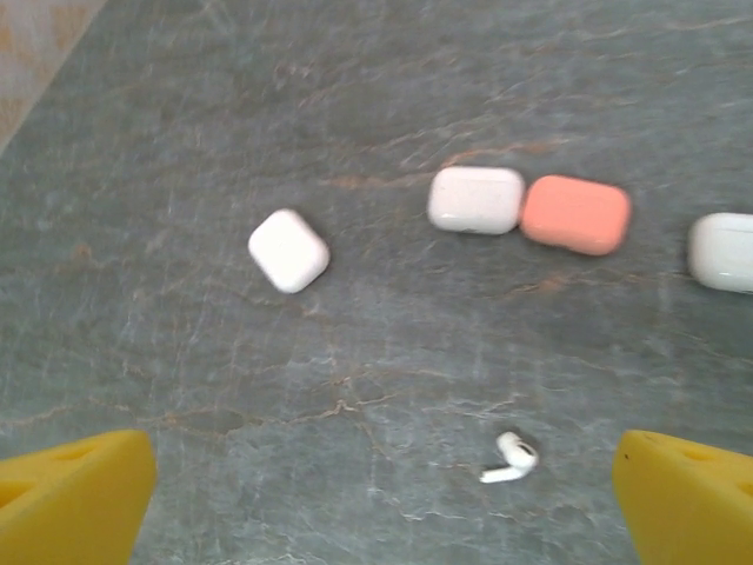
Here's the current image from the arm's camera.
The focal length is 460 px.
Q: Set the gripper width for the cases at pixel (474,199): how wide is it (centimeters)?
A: 5.9
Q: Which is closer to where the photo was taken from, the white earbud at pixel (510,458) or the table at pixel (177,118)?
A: white earbud
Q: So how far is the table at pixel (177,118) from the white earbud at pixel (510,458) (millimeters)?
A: 393
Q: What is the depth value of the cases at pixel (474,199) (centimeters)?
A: 29.5
